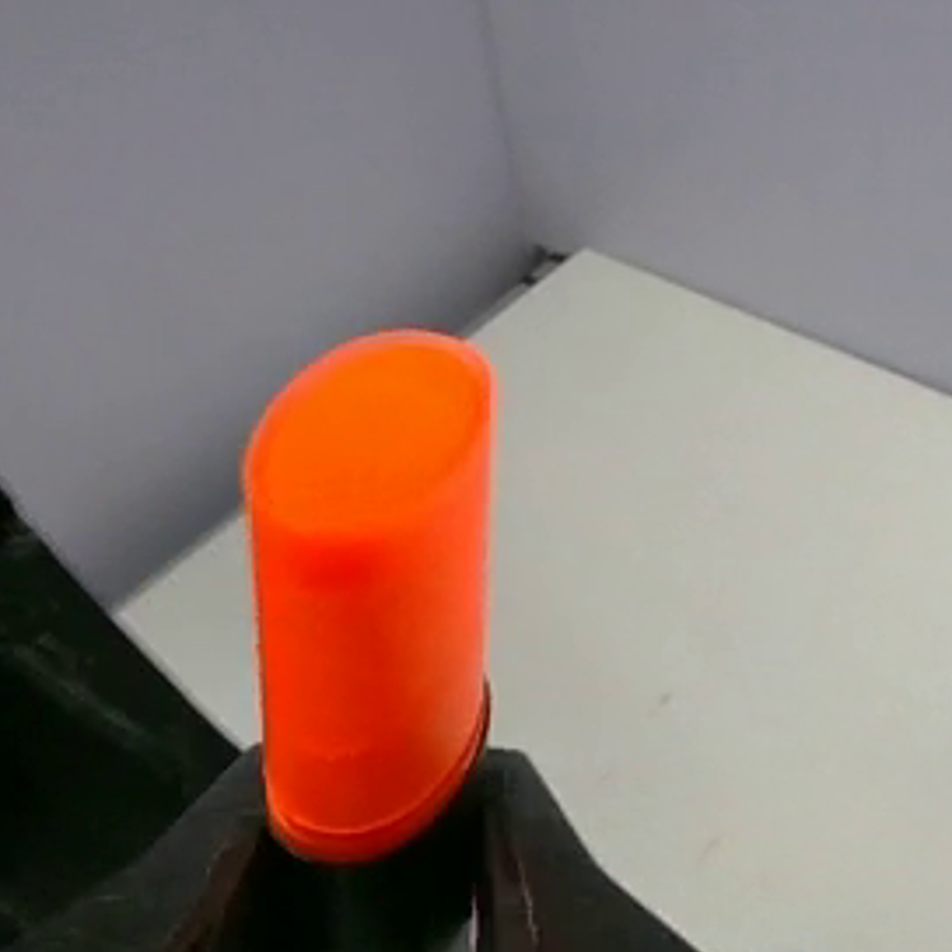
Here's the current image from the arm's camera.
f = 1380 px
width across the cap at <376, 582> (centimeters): 1.9
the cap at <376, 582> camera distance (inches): 4.2
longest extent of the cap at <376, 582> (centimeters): 4.6
